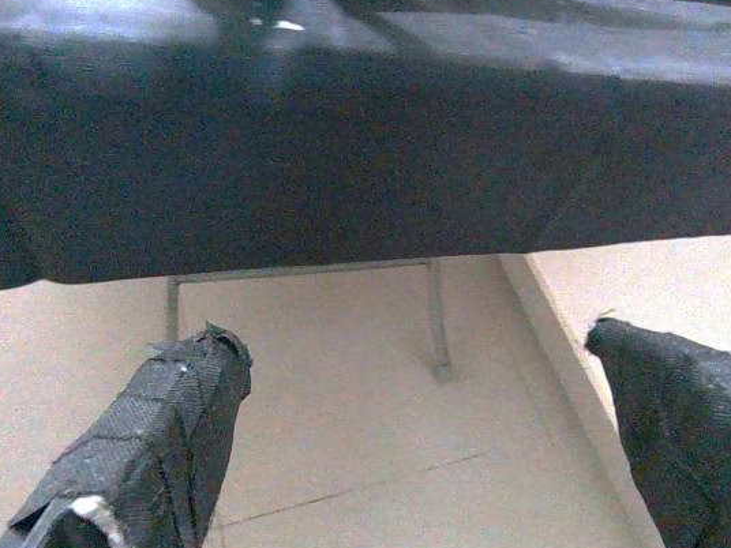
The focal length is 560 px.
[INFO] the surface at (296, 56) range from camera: 21.3 cm
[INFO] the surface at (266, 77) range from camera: 21.3 cm
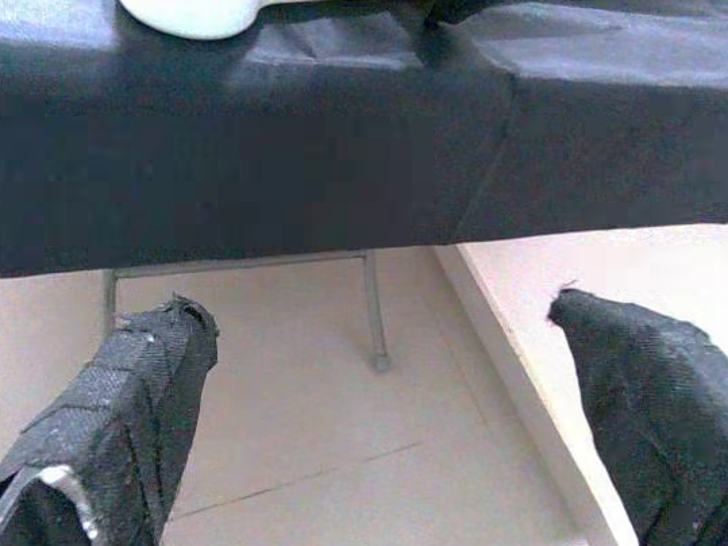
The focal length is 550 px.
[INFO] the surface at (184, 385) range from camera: 8.4 cm
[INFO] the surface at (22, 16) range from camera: 20.0 cm
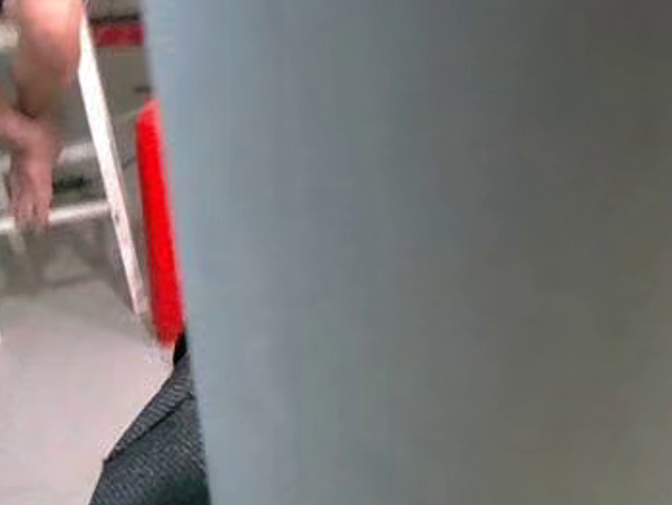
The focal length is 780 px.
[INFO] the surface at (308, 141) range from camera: 4.3 cm
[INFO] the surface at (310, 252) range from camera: 4.7 cm
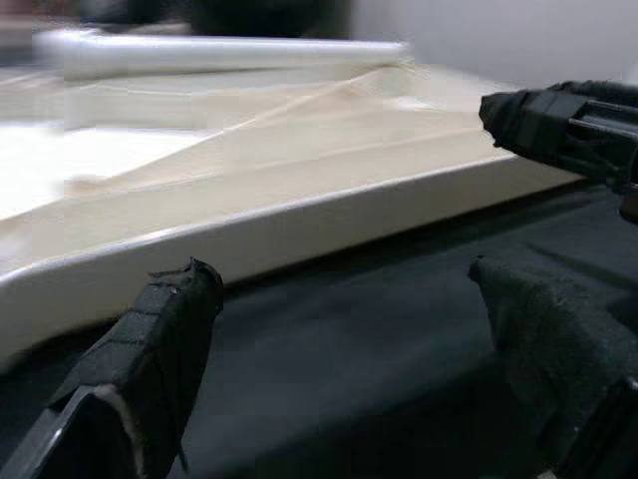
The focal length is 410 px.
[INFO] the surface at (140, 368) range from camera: 6.3 cm
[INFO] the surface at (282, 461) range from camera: 13.9 cm
